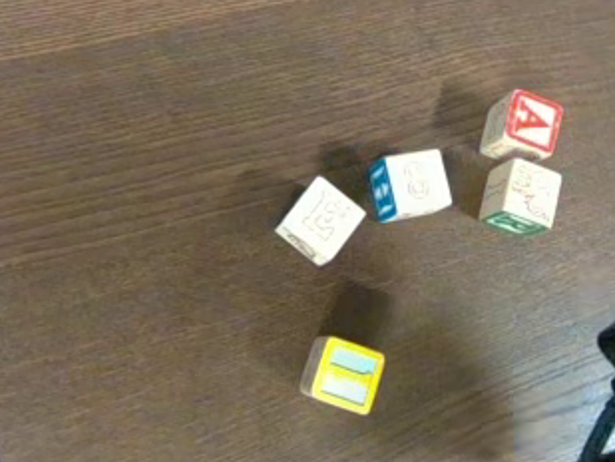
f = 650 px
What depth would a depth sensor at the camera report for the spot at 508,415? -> approximately 13.8 inches
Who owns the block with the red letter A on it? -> I can't tell from the photo.
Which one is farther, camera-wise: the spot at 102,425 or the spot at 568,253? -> the spot at 568,253
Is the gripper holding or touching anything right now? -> No, nothing that can be seen.
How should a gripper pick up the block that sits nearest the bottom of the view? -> Grip gently by two opposite sides.
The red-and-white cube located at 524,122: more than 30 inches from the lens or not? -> no
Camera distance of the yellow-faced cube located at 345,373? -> approximately 12.0 inches
